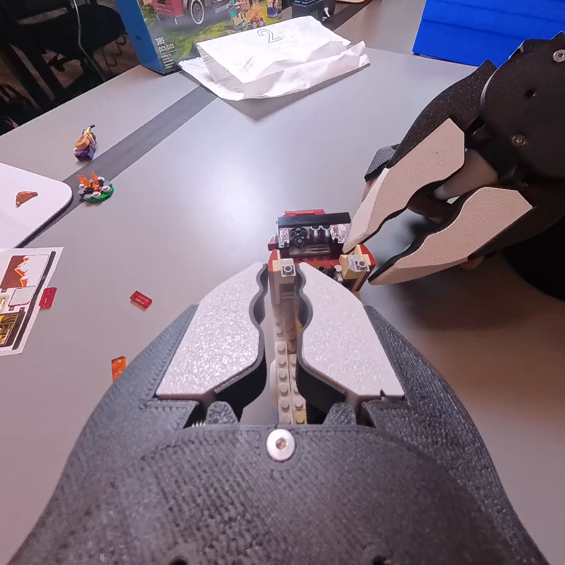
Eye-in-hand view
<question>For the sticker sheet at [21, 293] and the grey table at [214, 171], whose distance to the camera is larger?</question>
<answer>grey table</answer>
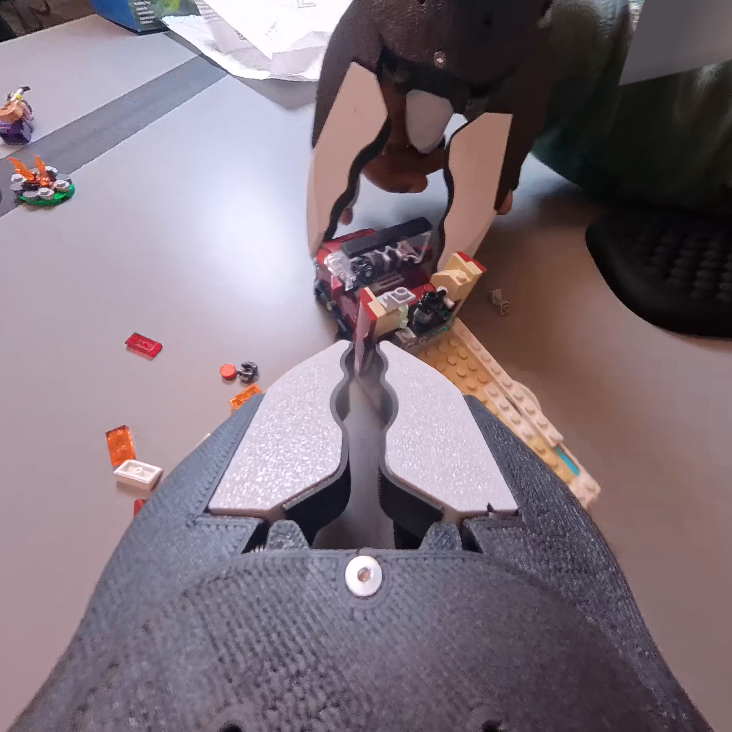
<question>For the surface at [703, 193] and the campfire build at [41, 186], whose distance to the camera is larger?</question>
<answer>surface at [703, 193]</answer>
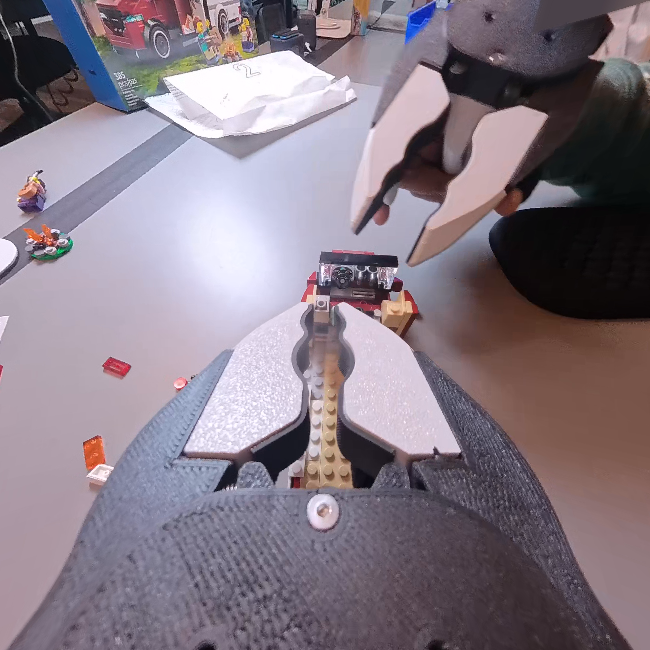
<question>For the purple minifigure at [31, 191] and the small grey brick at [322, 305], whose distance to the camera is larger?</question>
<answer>purple minifigure</answer>
